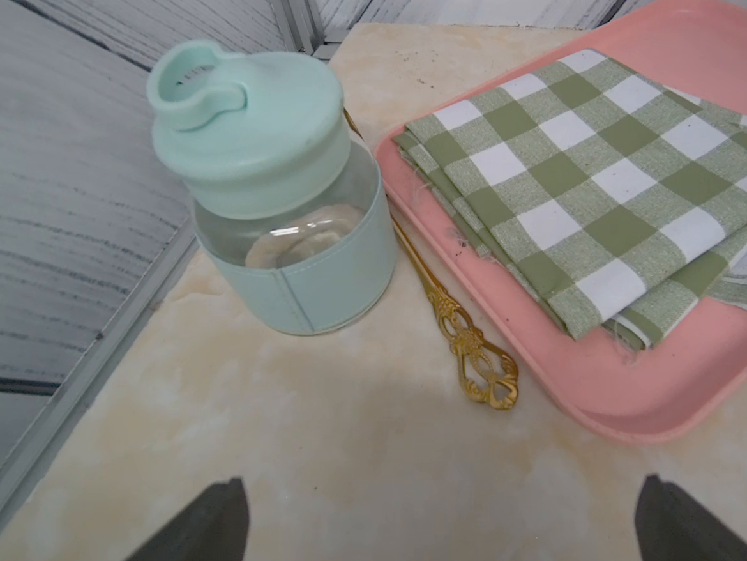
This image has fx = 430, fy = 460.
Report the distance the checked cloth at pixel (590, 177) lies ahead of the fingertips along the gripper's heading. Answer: 15.7 cm
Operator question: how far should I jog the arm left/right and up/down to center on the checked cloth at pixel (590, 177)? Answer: 8.5 cm to the right, 1.9 cm up
